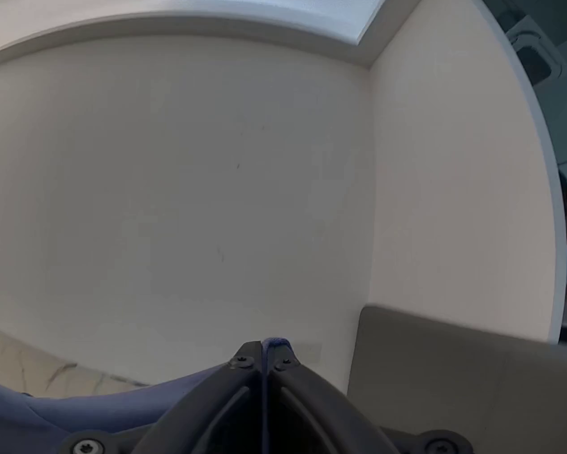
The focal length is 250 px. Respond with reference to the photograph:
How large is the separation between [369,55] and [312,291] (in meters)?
1.30

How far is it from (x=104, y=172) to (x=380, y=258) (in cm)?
130.0

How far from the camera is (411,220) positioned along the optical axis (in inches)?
34.79

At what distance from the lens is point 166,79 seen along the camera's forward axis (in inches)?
42.97

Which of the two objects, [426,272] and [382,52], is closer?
[426,272]

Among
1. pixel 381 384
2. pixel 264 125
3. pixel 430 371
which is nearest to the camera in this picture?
pixel 430 371

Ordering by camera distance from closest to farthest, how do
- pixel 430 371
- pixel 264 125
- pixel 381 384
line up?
pixel 430 371
pixel 381 384
pixel 264 125

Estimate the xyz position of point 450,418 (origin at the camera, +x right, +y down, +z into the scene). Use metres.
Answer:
(0.409, 0.443, 0.402)

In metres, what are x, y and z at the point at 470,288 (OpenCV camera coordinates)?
(0.508, 0.159, 0.557)

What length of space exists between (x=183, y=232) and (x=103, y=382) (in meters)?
0.76

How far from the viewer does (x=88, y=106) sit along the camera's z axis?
0.99 metres

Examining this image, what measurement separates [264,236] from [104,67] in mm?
1375

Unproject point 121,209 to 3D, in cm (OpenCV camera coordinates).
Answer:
(-69.2, -8.0, 94.4)

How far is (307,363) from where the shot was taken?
0.97m

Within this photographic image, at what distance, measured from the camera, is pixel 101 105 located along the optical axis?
39.56 inches

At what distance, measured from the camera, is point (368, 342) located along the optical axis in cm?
89.5

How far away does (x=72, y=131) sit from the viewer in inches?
37.43

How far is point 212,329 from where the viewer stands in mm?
932

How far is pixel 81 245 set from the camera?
879 mm

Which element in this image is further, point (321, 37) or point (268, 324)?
point (321, 37)

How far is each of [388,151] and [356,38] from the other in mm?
684

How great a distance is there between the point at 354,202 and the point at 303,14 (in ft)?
3.63

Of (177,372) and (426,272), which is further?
(177,372)
